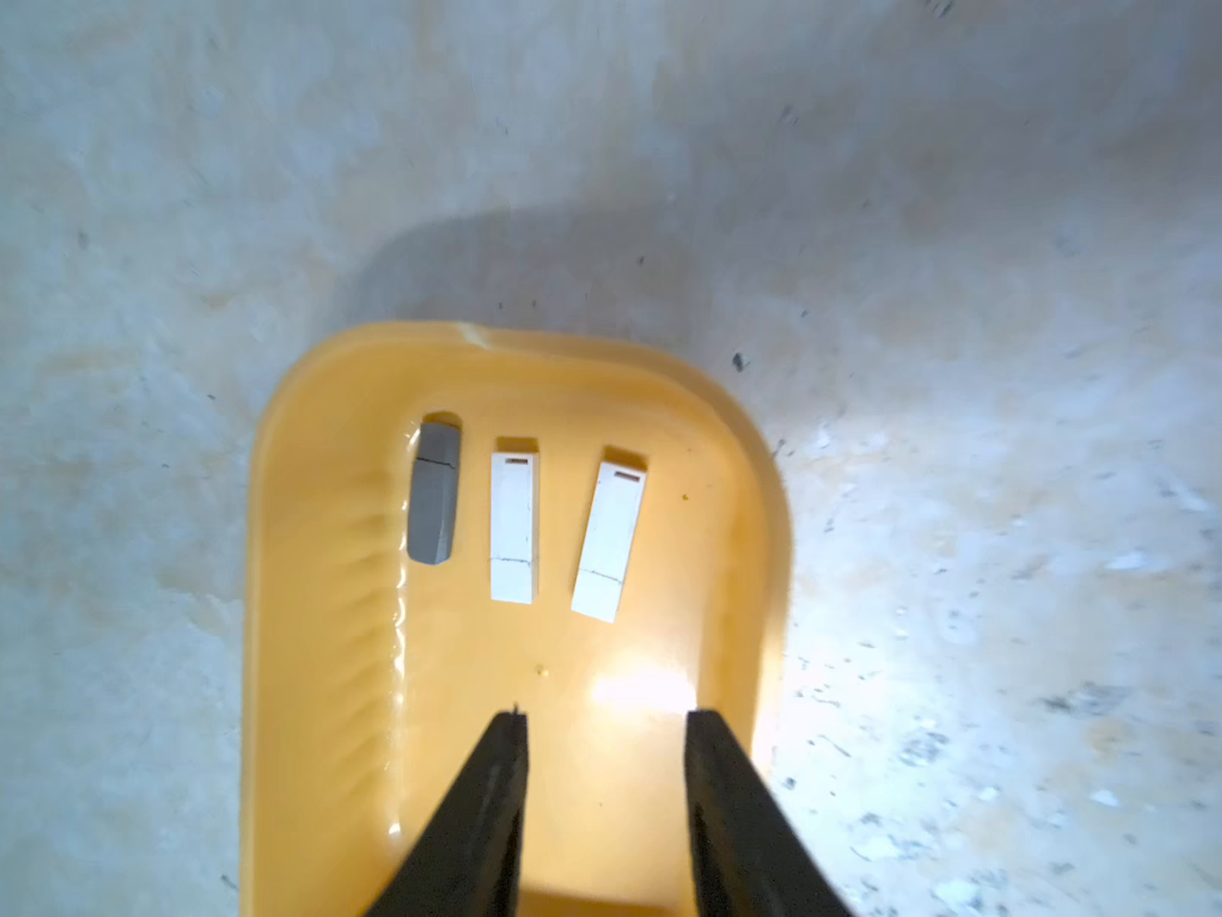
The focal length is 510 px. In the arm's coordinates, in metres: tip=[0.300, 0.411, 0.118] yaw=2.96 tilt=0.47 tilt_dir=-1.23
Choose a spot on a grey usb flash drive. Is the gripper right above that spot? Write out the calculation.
Grey usb flash drive: pixel (434, 493)
Spot straight below the gripper: (648, 580)
Error right in the image ≈ -0.081 m
Error up in the image ≈ 0.030 m
Image right, in the arm's axes = (cos(yaw), sin(yaw)) = (cos(2.96), sin(2.96)) = (-0.984, 0.181)
Image up, in the arm's axes = (-sin(yaw), cos(yaw)) = (-0.181, -0.984)
Move = error right * image right + error up * image up = -0.081 * (-0.984, 0.181) + 0.030 * (-0.181, -0.984) = (0.074, -0.044) m
New position = tip + move = (0.300, 0.411) + (0.074, -0.044) = (0.374, 0.367) m
Length of the move = sqrt(0.074^2 + (-0.044)^2) = 0.086 m
Lined up (within 0.02 m)? 0.086 >= 0.02, so no
